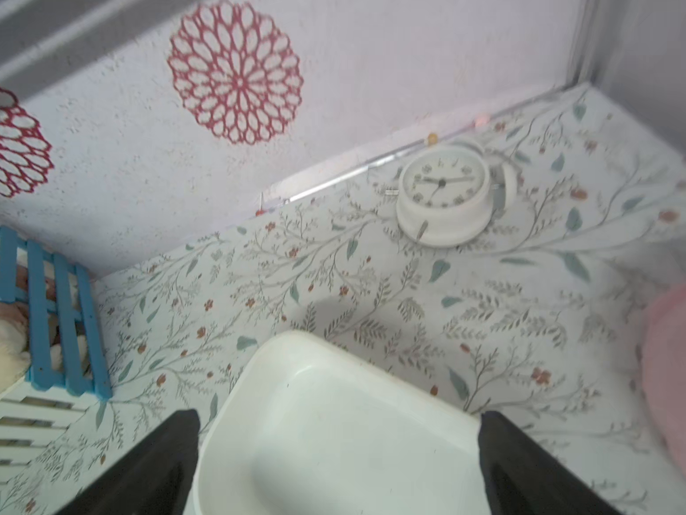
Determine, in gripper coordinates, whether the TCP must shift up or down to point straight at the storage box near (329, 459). Down.
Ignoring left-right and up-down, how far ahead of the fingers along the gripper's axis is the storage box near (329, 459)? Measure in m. Approx. 0.115 metres.
